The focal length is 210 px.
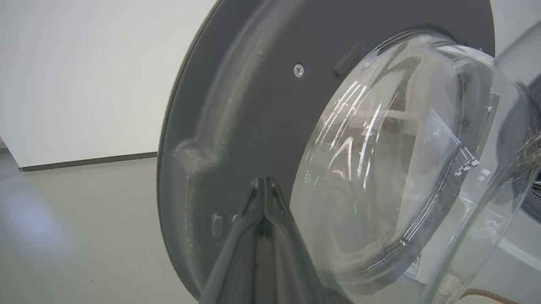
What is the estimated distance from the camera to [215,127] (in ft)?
0.36

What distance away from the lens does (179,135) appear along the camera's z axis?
106 millimetres

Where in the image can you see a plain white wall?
(84,63)

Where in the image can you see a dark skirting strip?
(84, 161)
